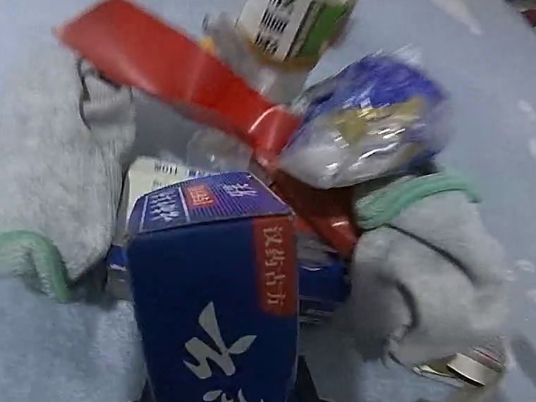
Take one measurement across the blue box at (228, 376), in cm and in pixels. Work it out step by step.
Actual span ≈ 2.8 cm
Endpoints: (150, 383), (295, 371)
Apparent span = sqrt((295 - 150)^2 + (383 - 371)^2) = 145 px
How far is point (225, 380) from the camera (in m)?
0.081
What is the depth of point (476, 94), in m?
0.337
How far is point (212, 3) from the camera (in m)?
0.260
